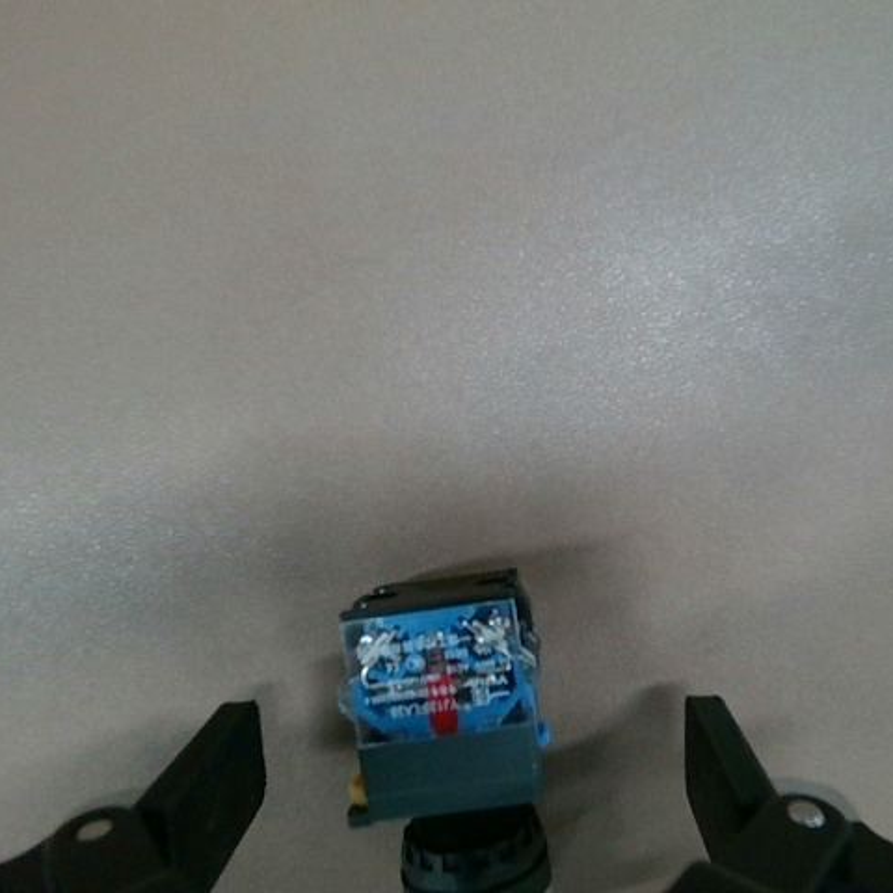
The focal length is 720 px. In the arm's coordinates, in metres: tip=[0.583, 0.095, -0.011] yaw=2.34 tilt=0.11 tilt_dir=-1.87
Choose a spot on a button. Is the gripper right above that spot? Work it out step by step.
Button: pixel (438, 698)
Going straight down, the gripper lands at: (474, 711)
Gap right in the image ~ -0.001 m
Gap up in the image ~ 0.018 m
Image right, in the arm's axes = (cos(yaw), sin(yaw)) = (cos(2.34), sin(2.34)) = (-0.696, 0.718)
Image up, in the arm's axes = (-sin(yaw), cos(yaw)) = (-0.718, -0.696)
Move = gap right * image right + gap up * image up = -0.001 * (-0.696, 0.718) + 0.018 * (-0.718, -0.696) = (-0.012, -0.013) m
Goal = tip + move = (0.583, 0.095) + (-0.012, -0.013) = (0.571, 0.082) m
Length of the move = sqrt((-0.012)**2 + (-0.013)**2) = 0.018 m
Lined up (within 0.02 m)? 0.018 < 0.02, so yes
